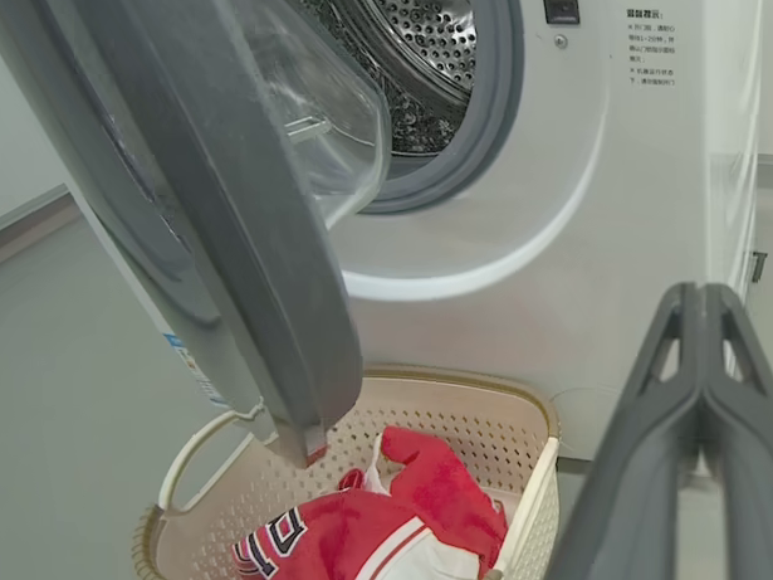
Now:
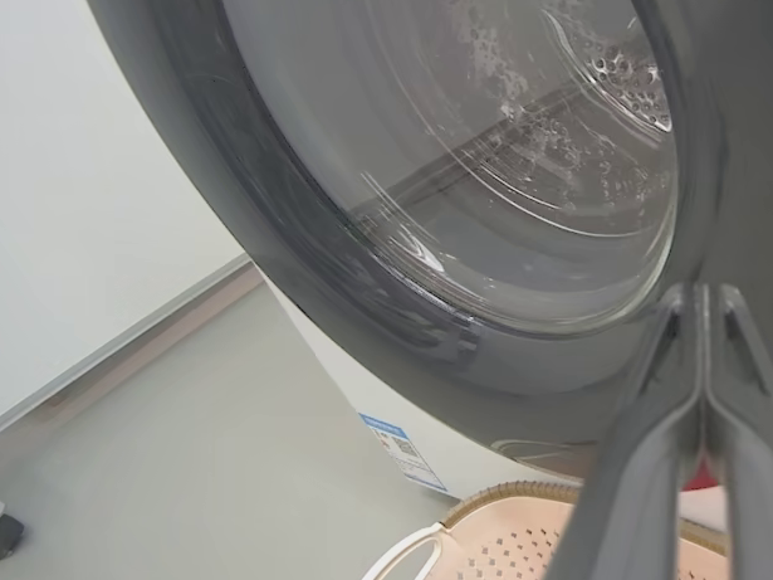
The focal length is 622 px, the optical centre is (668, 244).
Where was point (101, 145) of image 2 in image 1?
out of view
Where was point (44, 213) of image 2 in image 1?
out of view
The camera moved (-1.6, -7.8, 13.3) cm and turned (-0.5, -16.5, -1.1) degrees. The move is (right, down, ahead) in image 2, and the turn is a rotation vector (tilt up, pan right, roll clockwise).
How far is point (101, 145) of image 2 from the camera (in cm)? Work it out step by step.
In image 1: out of view, so can't triangulate
Depth by eye: about 77.1 cm
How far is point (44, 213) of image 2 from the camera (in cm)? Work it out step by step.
In image 1: out of view, so can't triangulate
Depth by eye: about 72.4 cm
